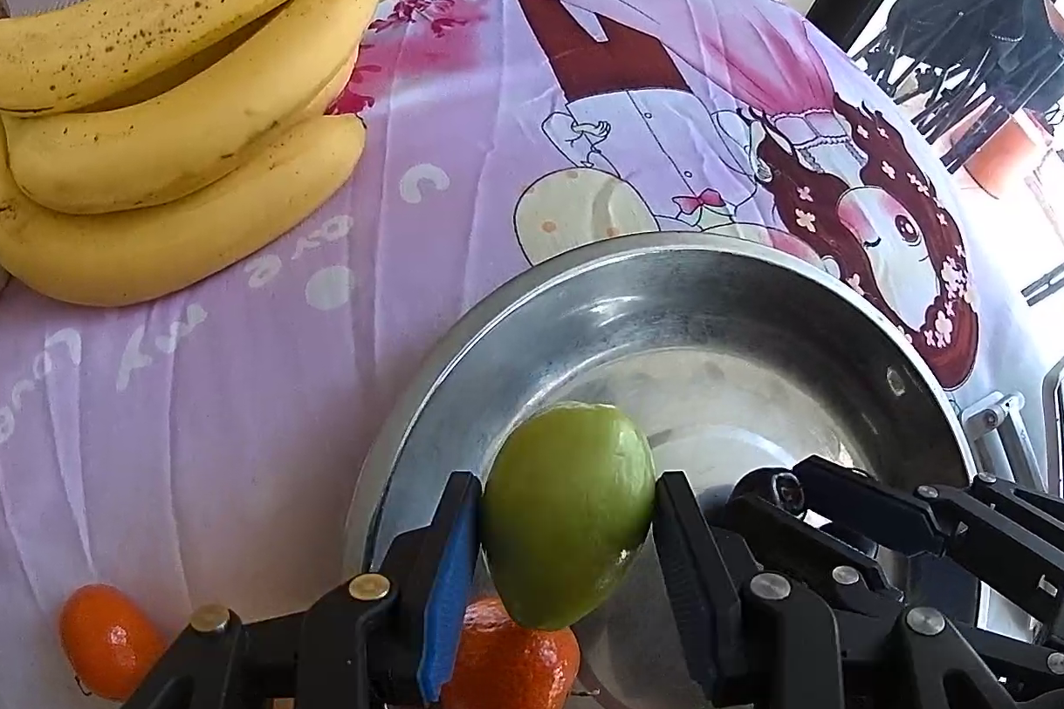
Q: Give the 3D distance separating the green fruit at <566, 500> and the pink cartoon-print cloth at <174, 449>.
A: Around 13.2 centimetres, point to point.
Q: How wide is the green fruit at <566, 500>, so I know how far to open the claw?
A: The green fruit at <566, 500>: about 3.6 centimetres.
